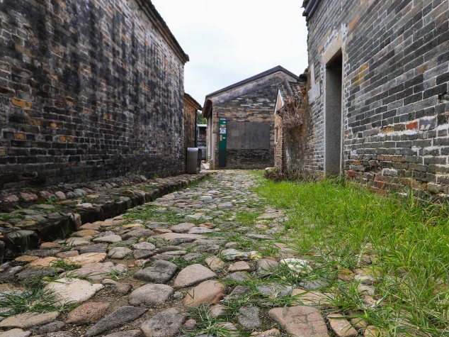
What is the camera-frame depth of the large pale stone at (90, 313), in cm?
136.4
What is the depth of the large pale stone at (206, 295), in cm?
156.5
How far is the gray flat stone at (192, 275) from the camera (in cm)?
180.3
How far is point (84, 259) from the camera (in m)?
2.102
